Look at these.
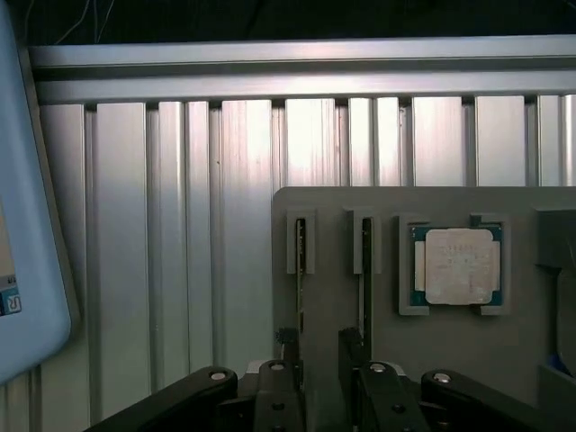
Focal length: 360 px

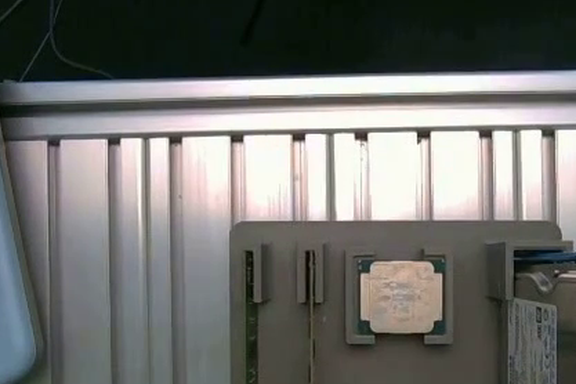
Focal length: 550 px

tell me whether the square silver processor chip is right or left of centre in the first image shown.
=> right
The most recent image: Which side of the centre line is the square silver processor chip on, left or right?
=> right
